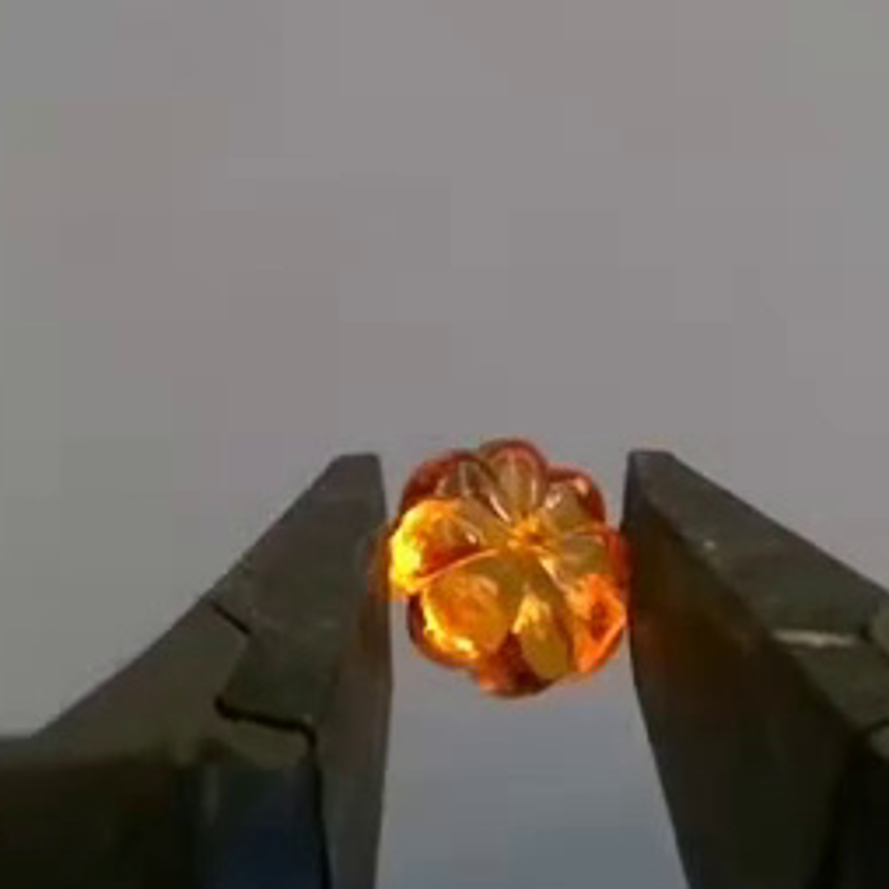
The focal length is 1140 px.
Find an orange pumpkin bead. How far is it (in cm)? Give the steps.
Position in the image: (505, 568)
Endpoints: (507, 442), (507, 694)
Size in pixels = 694 - 442 = 252 px
Physical size ≈ 2.1 cm
Depth = focal length × physical size / size in pixels = 1140 × 2.1 / 252 = 9.5 cm
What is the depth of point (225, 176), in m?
0.219
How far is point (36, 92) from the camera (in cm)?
21.8
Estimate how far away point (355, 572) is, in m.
0.079
